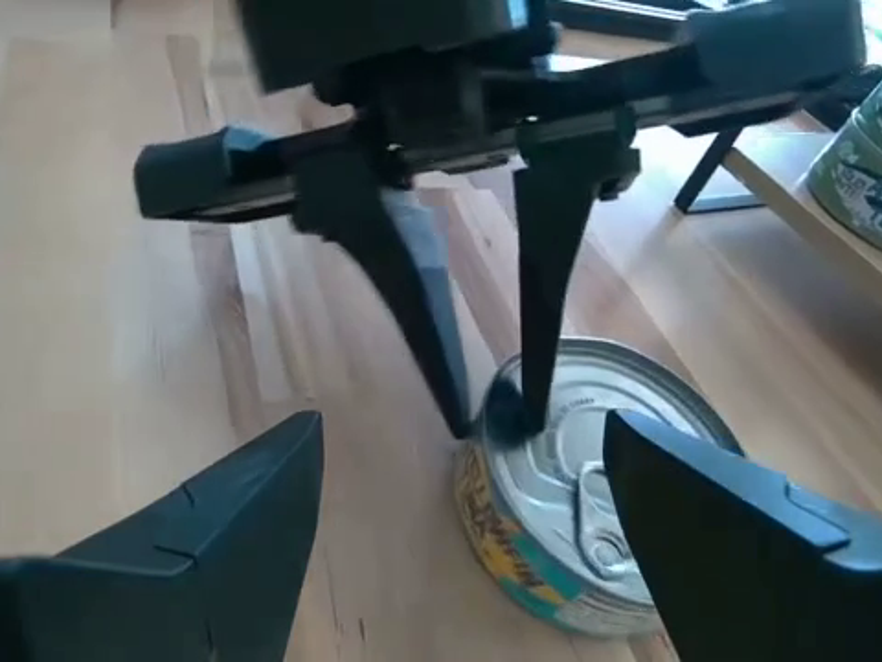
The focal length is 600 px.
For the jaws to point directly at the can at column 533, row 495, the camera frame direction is down.
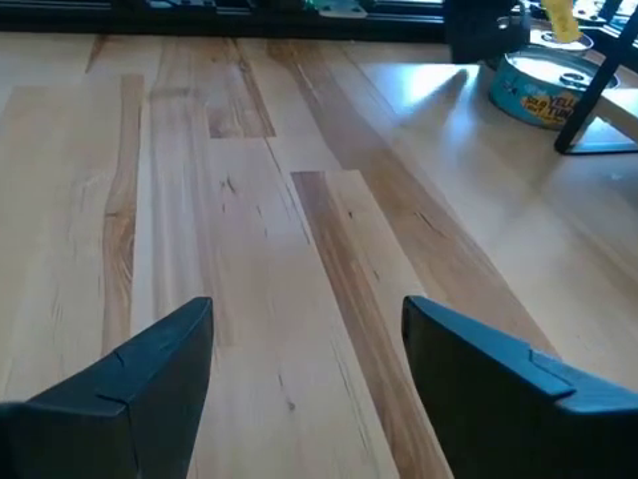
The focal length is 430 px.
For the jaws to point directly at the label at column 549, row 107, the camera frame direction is up.
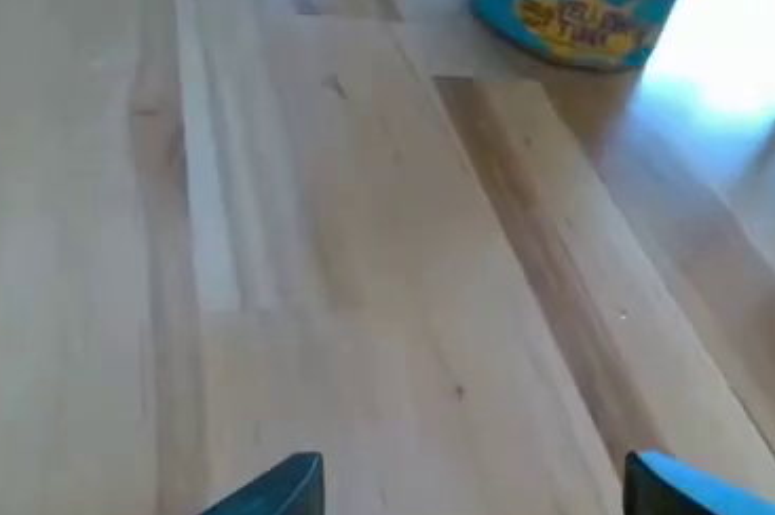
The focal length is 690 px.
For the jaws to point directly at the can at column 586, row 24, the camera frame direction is up.
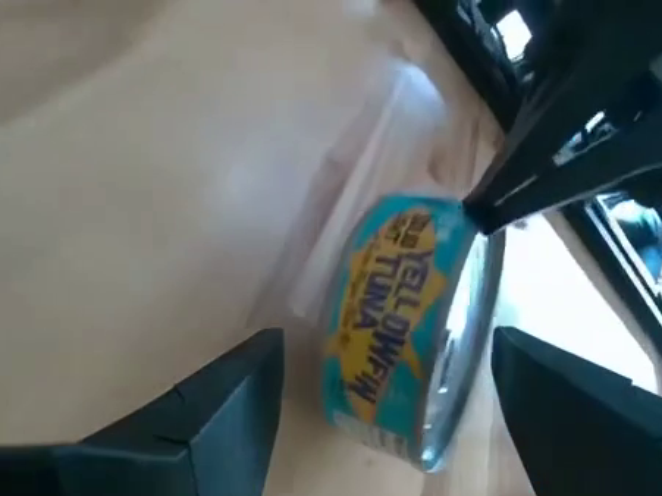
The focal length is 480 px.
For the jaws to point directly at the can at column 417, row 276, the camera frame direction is up.
